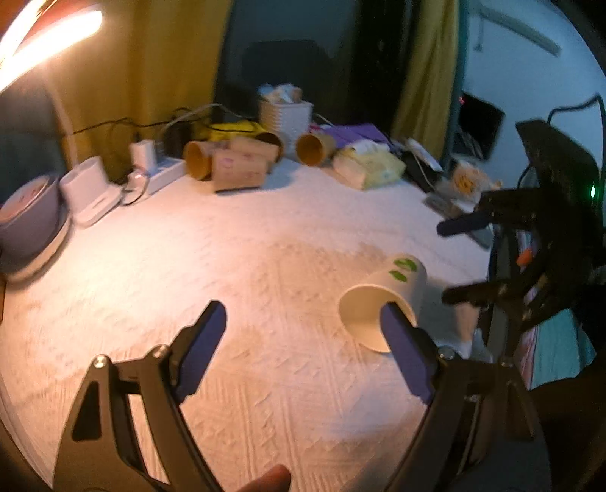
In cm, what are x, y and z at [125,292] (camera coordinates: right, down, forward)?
(-18.7, 5.1, 19.0)

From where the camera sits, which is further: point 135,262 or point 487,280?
point 135,262

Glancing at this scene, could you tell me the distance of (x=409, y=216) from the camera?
36.7 cm

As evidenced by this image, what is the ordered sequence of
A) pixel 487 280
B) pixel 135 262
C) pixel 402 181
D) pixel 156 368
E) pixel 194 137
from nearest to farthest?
pixel 156 368 → pixel 487 280 → pixel 135 262 → pixel 194 137 → pixel 402 181

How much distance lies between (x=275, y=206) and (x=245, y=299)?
16.7cm

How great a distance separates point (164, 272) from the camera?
222mm

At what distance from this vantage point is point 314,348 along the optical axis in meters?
0.188

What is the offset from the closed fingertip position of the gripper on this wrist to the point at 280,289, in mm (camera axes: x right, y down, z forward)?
(-21, 11, 101)

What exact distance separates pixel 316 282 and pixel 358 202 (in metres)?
0.191

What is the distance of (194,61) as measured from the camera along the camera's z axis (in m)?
0.295

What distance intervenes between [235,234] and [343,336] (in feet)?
0.581

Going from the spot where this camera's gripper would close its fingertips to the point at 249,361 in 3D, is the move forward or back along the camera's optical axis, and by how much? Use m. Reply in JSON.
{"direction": "forward", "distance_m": 0.040}

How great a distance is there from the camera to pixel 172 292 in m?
0.206

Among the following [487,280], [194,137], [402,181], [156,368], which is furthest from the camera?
[402,181]

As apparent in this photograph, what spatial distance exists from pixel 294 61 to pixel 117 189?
2.147 feet

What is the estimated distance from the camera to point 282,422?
13.6cm

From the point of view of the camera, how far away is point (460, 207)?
1.341ft

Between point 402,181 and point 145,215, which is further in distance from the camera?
point 402,181

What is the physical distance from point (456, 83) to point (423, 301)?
1.162 m

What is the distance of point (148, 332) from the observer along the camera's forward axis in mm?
168

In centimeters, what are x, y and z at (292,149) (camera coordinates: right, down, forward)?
(-2.0, -22.7, 51.8)

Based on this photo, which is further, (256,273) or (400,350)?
(256,273)

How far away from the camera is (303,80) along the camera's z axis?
2.242 ft

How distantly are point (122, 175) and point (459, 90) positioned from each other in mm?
1346

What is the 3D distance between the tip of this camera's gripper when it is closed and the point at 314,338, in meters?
0.083

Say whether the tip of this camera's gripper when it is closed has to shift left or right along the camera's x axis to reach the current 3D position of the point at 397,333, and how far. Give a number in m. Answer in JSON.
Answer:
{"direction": "right", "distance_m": 0.044}

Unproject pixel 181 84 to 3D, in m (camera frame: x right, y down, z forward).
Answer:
(-0.226, -0.303, 0.315)
